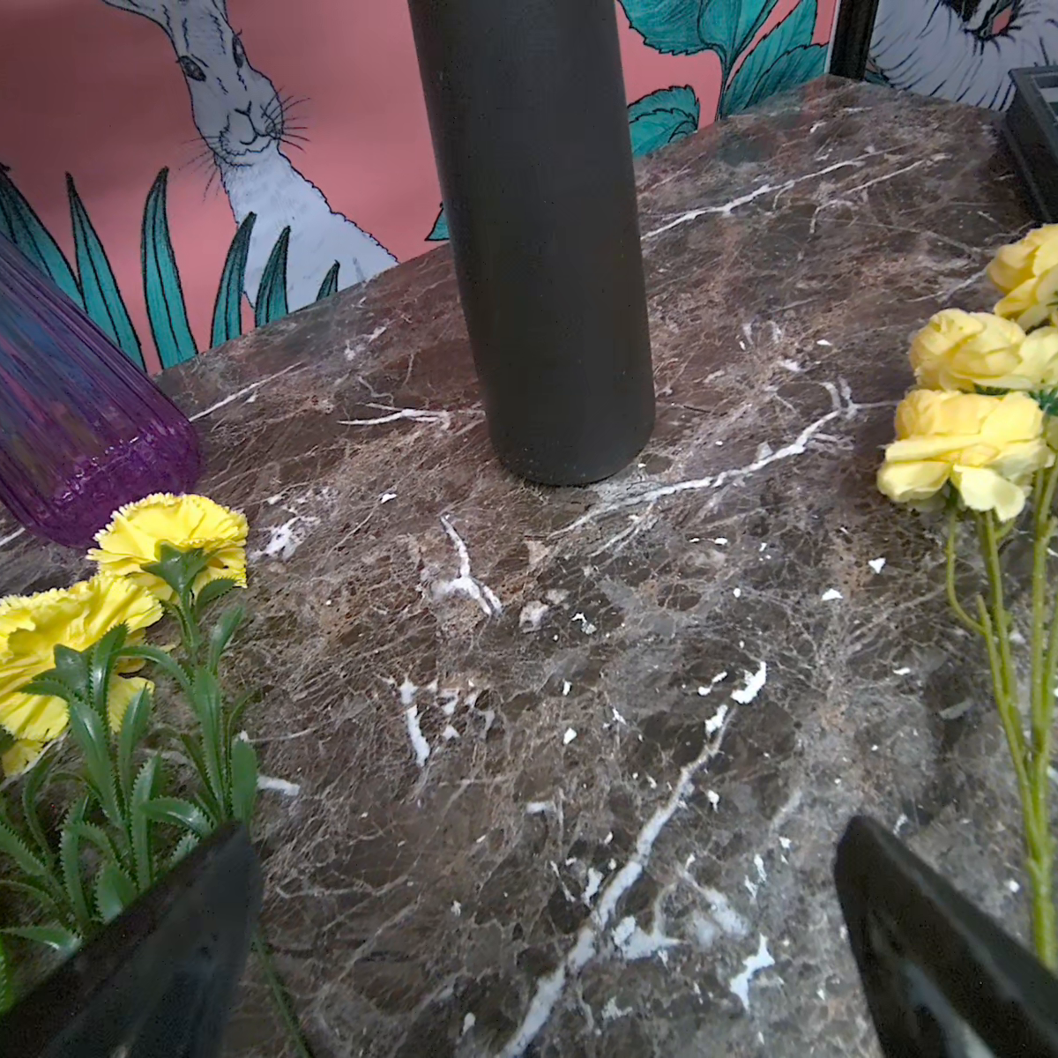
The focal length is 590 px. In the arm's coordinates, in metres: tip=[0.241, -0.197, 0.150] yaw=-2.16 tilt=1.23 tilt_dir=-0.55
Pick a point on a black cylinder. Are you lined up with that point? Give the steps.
Black cylinder: pixel (524, 85)
Where the gripper would land, going straight down: (599, 984)
Error right in the picture ≈ 0.002 m
Error up in the picture ≈ 0.213 m
Picture right, in the arm's axes = (cos(yaw), sin(yaw)) = (cos(-2.16), sin(-2.16)) = (-0.556, -0.831)
Picture up, in the arm's axes = (-sin(yaw), cos(yaw)) = (0.831, -0.556)
Move = error right × picture right + error up × picture up = 0.002 × (-0.556, -0.831) + 0.213 × (0.831, -0.556) = (0.176, -0.120) m
Goal = tip + move = (0.241, -0.197) + (0.176, -0.120) = (0.417, -0.317) m
Distance to move = √(0.176² + (-0.120)²) = 0.213 m
Lined up (within 0.02 m)? 0.213 ≥ 0.02, so no
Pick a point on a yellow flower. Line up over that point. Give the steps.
Yellow flower: pixel (971, 438)
Where the gripper would land, going straight down: (599, 984)
Error right in the picture ≈ 0.171 m
Error up in the picture ≈ 0.161 m
Picture right, in the arm's axes = (cos(yaw), sin(yaw)) = (cos(-2.16), sin(-2.16)) = (-0.556, -0.831)
Picture up, in the arm's axes = (-sin(yaw), cos(yaw)) = (0.831, -0.556)
Move = error right × picture right + error up × picture up = 0.171 × (-0.556, -0.831) + 0.161 × (0.831, -0.556) = (0.039, -0.232) m
Goal = tip + move = (0.241, -0.197) + (0.039, -0.232) = (0.280, -0.429) m
Distance to move = √(0.039² + (-0.232)²) = 0.235 m
Lined up before moving (within 0.02 m)? 0.235 ≥ 0.02, so no
